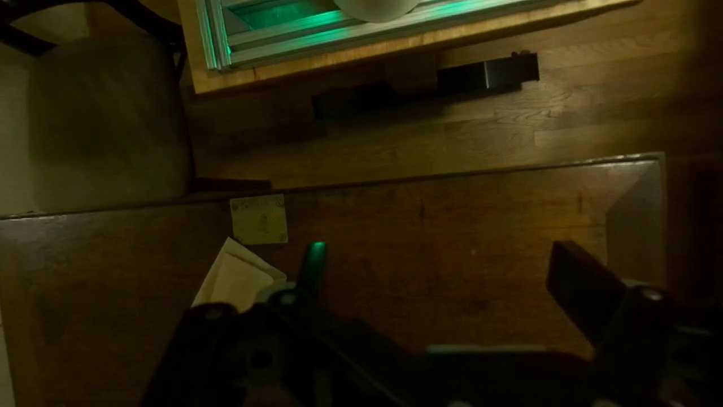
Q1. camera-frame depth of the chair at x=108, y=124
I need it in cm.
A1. 97.4

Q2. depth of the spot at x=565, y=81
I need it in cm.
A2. 117.7

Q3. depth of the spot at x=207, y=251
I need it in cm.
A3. 58.8

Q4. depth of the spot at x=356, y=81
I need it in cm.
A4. 129.8

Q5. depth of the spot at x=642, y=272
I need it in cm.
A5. 48.1

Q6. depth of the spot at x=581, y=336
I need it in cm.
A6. 50.1

